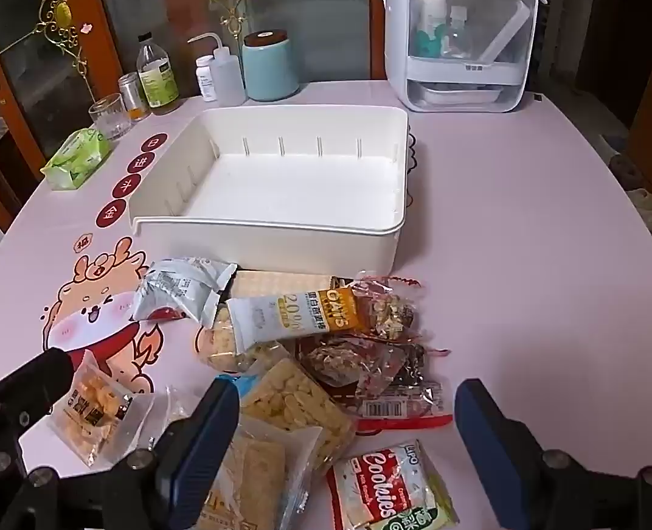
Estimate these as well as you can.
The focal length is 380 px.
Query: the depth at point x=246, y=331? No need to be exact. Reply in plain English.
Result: Point x=246, y=331 has a depth from the camera of 30 cm.
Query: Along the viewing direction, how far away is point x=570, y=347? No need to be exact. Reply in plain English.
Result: The camera sees point x=570, y=347 at a depth of 31 cm.
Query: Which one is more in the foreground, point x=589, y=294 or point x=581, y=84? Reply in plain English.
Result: Out of point x=589, y=294 and point x=581, y=84, closest to the camera is point x=589, y=294.
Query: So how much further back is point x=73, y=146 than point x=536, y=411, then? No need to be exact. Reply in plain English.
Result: From the camera, point x=73, y=146 is more distant than point x=536, y=411 by 31 cm.
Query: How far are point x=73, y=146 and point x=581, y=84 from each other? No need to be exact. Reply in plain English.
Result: distance from point x=73, y=146 to point x=581, y=84 is roughly 345 cm
